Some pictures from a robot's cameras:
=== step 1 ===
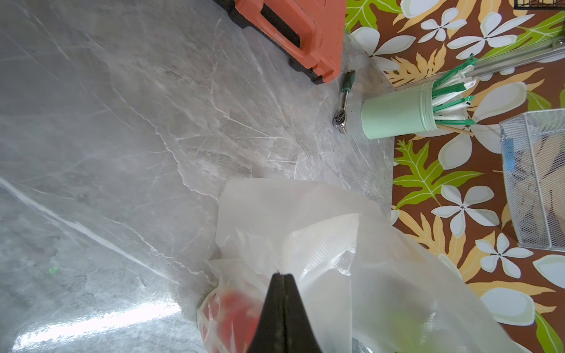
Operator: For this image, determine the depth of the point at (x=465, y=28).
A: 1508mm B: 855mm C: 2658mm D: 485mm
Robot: D
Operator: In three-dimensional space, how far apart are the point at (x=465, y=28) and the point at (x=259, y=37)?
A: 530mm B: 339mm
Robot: A
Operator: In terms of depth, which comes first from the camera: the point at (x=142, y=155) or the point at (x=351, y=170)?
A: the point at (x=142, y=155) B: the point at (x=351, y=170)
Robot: A
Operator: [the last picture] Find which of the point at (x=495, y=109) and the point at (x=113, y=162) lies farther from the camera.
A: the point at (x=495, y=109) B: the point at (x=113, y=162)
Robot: A
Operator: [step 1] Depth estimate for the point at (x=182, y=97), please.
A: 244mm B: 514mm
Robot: A
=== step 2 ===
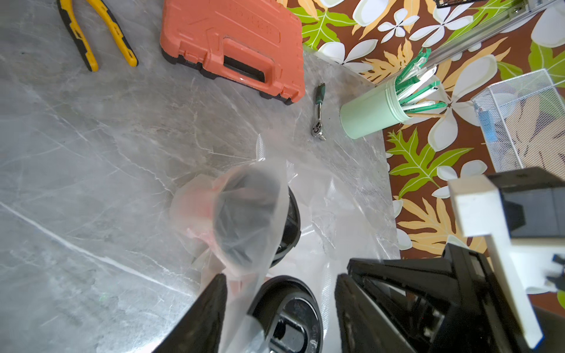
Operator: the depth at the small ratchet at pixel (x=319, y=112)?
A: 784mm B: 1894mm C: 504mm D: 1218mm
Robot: C
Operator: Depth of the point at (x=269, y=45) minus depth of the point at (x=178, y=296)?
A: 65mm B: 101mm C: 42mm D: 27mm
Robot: B
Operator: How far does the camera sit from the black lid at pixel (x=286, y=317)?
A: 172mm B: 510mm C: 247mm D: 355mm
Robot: A
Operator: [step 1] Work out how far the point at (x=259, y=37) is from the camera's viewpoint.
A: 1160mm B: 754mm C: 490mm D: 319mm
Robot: D
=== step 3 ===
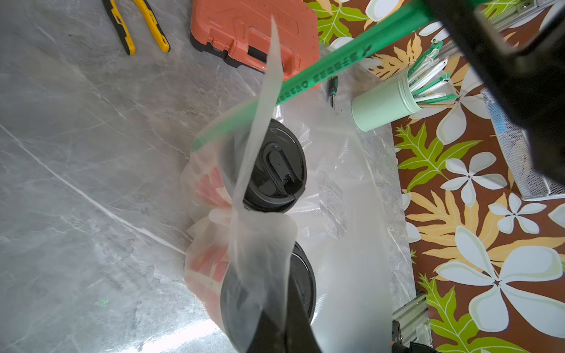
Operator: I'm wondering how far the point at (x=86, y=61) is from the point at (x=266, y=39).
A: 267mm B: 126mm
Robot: A
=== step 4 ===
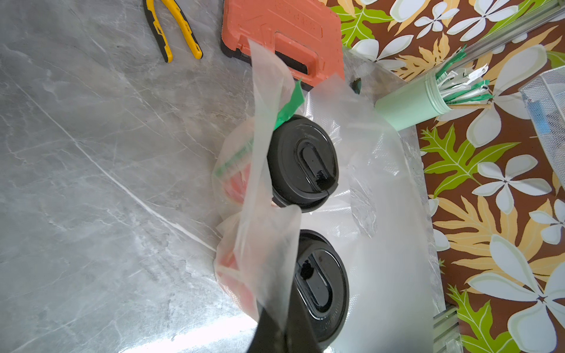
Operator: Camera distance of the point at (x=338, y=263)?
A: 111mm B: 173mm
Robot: B
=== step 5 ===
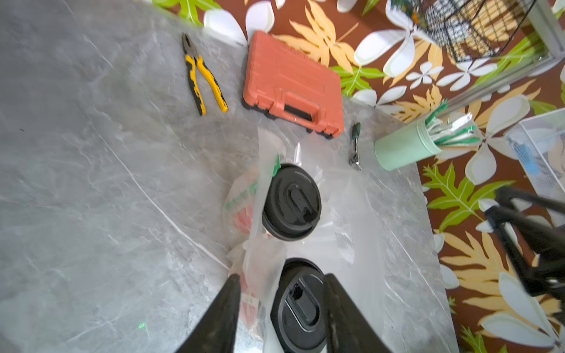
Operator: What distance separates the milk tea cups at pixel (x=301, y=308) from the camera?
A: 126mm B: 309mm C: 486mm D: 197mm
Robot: D
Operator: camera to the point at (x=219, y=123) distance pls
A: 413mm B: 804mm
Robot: A
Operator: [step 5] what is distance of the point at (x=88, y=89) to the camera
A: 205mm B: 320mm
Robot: B
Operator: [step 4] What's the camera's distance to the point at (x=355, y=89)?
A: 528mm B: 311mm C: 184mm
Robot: A
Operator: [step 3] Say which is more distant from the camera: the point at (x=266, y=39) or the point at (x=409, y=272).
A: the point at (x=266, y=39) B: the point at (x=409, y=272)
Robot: B
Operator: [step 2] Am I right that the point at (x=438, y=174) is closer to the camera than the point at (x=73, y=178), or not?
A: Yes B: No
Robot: B
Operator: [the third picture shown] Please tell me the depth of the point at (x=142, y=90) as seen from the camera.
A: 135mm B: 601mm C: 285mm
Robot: C
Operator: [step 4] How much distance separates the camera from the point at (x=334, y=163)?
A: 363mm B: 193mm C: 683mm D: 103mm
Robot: B
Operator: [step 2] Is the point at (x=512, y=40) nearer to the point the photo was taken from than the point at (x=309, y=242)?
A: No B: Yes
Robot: A
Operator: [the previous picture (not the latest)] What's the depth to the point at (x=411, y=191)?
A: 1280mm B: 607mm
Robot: B
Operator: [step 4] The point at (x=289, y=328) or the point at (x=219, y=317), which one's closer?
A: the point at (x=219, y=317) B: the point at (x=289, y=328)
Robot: B
